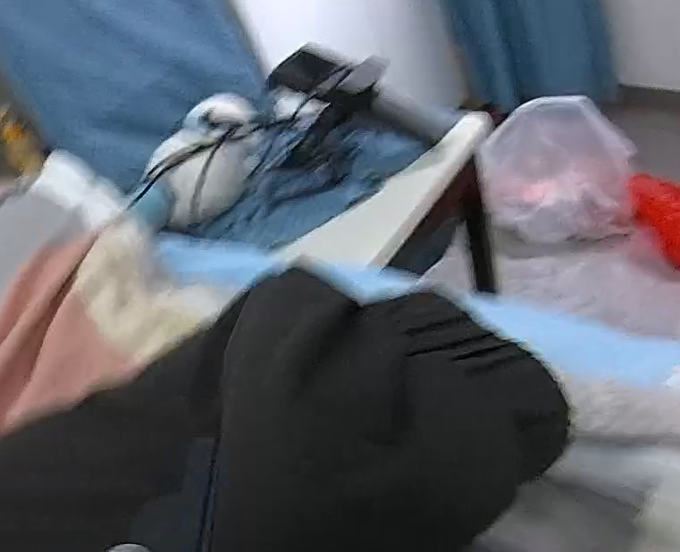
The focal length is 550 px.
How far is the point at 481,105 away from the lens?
1.526 metres

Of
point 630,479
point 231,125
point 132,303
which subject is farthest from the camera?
point 231,125

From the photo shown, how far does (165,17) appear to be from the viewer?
28.05 inches

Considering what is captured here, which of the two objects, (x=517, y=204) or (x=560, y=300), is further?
(x=517, y=204)

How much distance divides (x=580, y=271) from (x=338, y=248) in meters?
0.662

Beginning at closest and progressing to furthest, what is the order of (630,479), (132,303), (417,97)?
(630,479), (132,303), (417,97)

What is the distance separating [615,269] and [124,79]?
921 millimetres

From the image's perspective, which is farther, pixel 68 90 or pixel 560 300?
pixel 560 300

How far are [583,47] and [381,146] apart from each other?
1.011 m

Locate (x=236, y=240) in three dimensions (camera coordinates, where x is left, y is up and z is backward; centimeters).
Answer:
(11.8, 4.1, -62.0)

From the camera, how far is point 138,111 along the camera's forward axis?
69.3cm

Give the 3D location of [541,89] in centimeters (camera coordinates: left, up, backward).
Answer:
(-57.9, 52.3, -142.1)

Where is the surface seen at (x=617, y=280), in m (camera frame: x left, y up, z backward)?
(-0.538, -0.002, -0.963)

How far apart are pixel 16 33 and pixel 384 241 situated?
1.680 feet

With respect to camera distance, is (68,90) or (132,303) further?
(68,90)

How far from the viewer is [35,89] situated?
0.580 meters

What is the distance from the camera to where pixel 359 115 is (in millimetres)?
651

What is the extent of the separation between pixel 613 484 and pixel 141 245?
281mm

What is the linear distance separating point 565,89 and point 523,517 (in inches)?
59.41

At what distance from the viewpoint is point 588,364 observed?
0.204 m

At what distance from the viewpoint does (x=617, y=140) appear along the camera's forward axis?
102.6 centimetres

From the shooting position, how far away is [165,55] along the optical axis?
721mm

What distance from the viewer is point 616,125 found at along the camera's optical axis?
4.504 ft
